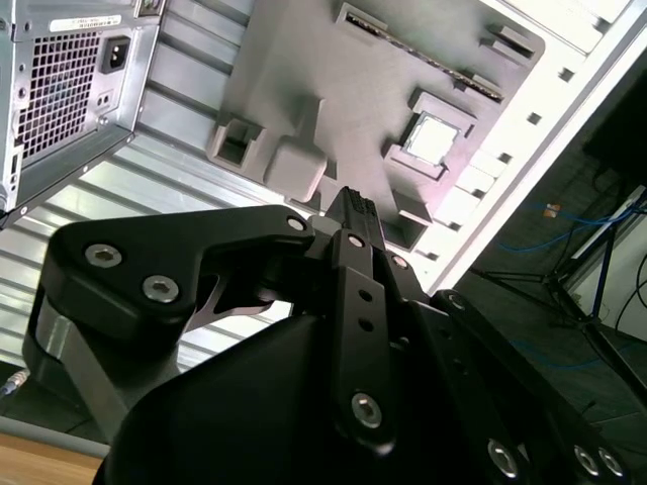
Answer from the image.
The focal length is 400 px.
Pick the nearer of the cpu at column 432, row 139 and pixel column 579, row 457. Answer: pixel column 579, row 457
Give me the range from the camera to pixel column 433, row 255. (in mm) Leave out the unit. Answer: 422
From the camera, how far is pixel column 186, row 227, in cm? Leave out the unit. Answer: 9.4
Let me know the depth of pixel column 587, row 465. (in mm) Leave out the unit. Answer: 78
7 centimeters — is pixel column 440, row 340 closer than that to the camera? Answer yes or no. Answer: No.
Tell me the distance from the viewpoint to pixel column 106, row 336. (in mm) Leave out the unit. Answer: 72
